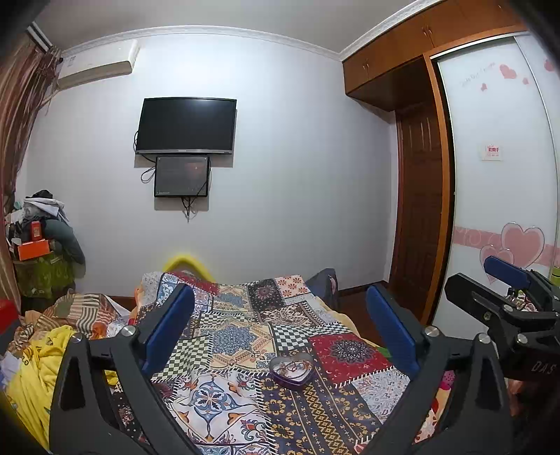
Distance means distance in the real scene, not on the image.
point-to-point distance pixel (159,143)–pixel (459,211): 2.0 m
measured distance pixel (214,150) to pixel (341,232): 1.3 m
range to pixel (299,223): 1.8 m
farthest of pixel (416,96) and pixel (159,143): pixel (416,96)
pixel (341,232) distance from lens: 2.0 m
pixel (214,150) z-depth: 1.4 m
